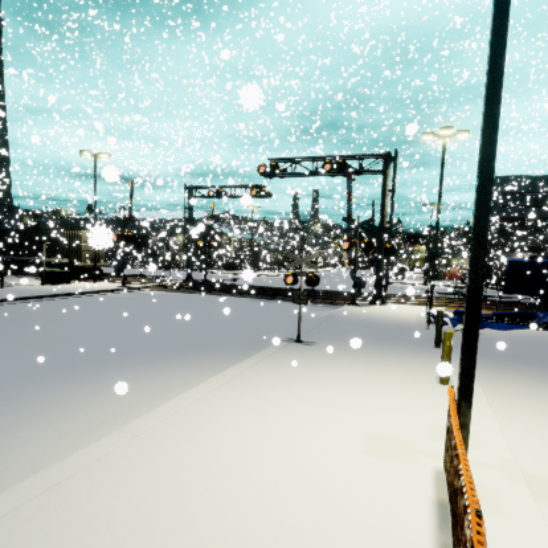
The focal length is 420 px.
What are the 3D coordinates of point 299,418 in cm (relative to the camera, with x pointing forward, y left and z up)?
(684, -41, -241)

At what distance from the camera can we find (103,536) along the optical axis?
3677 millimetres

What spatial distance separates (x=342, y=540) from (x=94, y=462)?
3091mm

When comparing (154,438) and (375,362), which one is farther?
(375,362)

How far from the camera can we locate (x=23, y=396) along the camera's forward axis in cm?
791

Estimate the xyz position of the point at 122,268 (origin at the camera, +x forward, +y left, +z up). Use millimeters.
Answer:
(29906, 10892, 288)

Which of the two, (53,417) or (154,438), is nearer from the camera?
(154,438)

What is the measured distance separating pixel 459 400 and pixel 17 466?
5879 millimetres

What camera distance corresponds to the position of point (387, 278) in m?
25.0

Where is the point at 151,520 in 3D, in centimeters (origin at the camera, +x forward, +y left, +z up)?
(396, 121, -244)

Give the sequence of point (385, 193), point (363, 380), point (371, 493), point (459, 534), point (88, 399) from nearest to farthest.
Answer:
point (459, 534) → point (371, 493) → point (88, 399) → point (363, 380) → point (385, 193)

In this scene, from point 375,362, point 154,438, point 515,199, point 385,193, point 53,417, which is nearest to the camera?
point 154,438

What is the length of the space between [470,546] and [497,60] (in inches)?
208

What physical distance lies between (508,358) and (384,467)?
31.7ft

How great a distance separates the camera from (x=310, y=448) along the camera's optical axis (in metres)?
5.77

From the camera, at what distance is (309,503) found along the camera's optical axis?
4.43 m

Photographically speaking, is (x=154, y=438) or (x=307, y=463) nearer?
(x=307, y=463)

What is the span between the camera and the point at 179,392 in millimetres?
8630

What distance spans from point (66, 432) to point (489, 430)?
6.73 m

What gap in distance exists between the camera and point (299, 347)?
489 inches

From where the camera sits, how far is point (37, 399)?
307 inches

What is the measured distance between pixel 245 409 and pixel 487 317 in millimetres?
17563

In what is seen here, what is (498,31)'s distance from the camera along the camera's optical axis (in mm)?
5377
